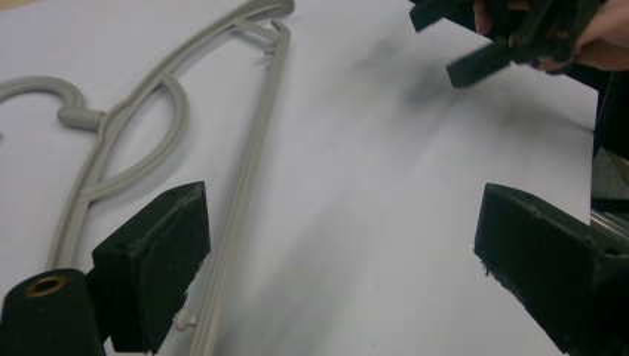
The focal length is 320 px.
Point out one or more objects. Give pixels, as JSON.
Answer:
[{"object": "hanger", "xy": [245, 171]}]

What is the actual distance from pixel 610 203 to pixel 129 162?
1601 mm

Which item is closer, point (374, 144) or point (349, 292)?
point (349, 292)

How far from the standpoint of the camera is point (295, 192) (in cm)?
22.1

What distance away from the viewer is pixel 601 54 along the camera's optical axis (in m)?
0.266

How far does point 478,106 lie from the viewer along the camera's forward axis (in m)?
0.328

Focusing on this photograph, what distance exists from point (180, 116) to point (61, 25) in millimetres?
158

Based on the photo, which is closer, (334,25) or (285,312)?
(285,312)

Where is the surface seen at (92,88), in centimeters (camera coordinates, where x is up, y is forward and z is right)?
(6.8, 24.1, -16.7)

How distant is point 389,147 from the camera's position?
0.266 metres

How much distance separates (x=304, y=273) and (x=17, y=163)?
0.612ft

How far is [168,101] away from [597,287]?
0.851ft

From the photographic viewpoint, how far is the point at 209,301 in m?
0.153

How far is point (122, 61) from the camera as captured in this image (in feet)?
0.870

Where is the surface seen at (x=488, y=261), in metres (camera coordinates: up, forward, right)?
(-0.024, 0.090, 0.049)

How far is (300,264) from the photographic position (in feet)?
0.625

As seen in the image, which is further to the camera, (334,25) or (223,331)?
(334,25)

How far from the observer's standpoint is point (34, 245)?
6.62 inches
